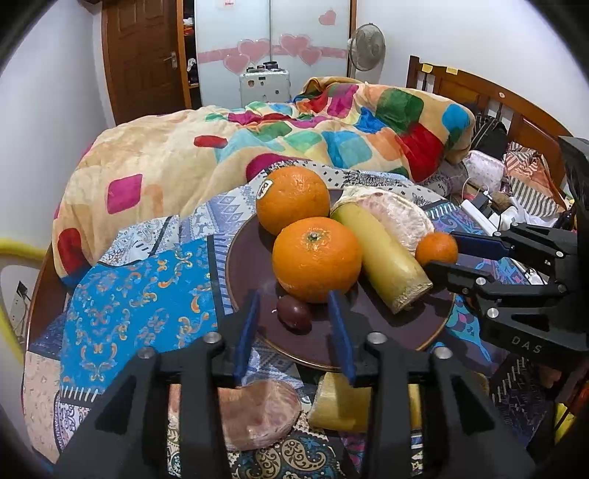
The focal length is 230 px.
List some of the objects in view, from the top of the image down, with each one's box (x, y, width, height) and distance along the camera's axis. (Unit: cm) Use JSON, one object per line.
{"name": "white suitcase", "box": [240, 67, 51, 40], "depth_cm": 130.0}
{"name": "colorful patterned blanket", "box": [52, 77, 422, 209], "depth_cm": 38.8}
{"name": "orange fruit", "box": [256, 166, 74, 69], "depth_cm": 18.1}
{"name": "yellow-green sugarcane piece", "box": [331, 203, 102, 111], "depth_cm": 13.9}
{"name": "brown plate", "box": [226, 215, 228, 156], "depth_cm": 18.4}
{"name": "orange fruit", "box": [272, 217, 90, 86], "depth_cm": 14.0}
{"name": "dark red date", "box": [276, 295, 36, 39], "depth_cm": 13.9}
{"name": "pale pink meat slice", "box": [169, 380, 132, 70], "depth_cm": 9.6}

